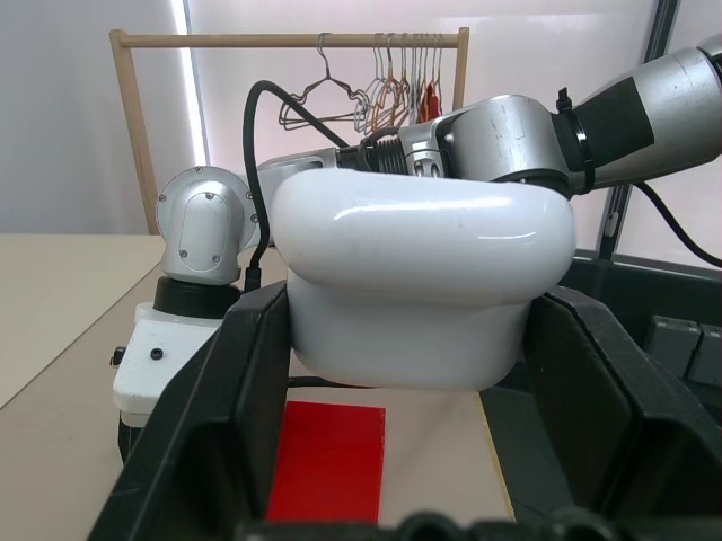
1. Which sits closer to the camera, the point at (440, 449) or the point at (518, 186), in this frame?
point at (518, 186)
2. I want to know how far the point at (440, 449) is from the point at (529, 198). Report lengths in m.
0.267
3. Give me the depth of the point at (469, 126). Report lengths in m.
0.255
